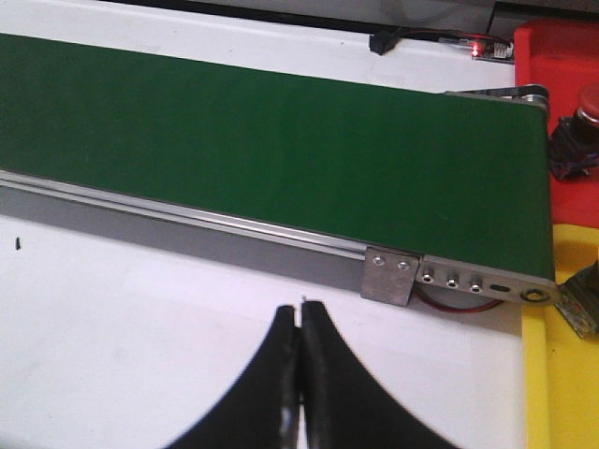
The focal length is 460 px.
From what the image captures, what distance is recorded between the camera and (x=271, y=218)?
30.3 cm

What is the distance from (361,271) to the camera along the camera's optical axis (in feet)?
1.165

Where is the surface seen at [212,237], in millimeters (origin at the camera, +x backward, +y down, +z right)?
(-380, 19, -69)

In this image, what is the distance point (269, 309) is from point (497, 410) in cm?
16.4

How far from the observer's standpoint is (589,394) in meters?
0.296

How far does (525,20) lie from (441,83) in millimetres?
110

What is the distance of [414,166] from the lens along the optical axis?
12.74 inches

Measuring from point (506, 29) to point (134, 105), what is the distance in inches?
15.33

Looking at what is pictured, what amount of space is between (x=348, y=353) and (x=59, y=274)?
343 mm

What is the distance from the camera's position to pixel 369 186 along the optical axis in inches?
12.40

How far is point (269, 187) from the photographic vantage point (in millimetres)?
318

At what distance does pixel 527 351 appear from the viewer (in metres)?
0.287

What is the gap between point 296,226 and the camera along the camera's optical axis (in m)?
0.299

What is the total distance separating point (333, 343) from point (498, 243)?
22.7cm

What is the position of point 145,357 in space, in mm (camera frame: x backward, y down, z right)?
(-324, 101, -106)

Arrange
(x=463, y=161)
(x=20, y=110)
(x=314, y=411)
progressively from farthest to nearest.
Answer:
(x=20, y=110) → (x=463, y=161) → (x=314, y=411)

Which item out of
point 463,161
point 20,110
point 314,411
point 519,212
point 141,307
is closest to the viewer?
point 314,411

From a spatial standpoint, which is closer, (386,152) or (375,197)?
(375,197)

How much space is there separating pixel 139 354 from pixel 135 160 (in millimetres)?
138

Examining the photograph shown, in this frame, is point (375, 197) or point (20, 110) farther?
point (20, 110)

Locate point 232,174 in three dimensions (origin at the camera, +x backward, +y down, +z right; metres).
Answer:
(-0.326, -0.028, -0.045)

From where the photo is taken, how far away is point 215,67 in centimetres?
39.4

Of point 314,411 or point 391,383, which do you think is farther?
point 391,383
